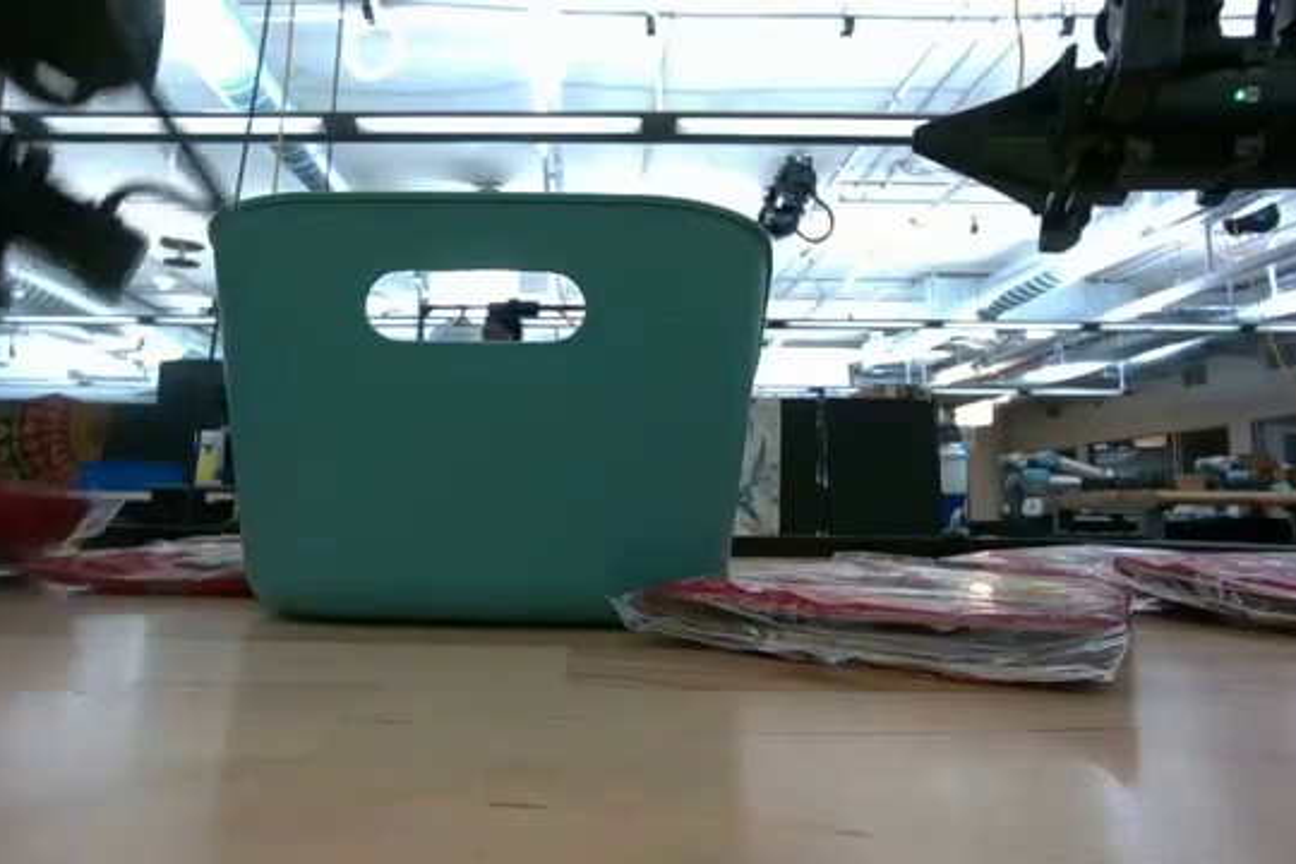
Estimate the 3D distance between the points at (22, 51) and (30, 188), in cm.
5.4
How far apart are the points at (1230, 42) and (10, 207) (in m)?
0.526
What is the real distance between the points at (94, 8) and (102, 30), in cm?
0.6
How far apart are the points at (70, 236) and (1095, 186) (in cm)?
51.5
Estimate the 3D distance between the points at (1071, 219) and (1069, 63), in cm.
11.2
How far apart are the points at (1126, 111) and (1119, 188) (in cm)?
8.0
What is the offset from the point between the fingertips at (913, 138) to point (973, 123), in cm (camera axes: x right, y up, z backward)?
2.1, -0.2, 2.4
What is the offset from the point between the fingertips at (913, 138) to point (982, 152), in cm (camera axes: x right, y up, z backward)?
2.2, -1.9, 3.0
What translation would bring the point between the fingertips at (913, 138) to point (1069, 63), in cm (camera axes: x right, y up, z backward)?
4.8, 1.3, 5.9
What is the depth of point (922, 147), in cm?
42.5
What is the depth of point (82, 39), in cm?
25.3
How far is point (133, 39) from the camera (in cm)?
26.8
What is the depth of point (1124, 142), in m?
0.371
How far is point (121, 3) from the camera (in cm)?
26.3
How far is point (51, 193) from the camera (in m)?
0.299
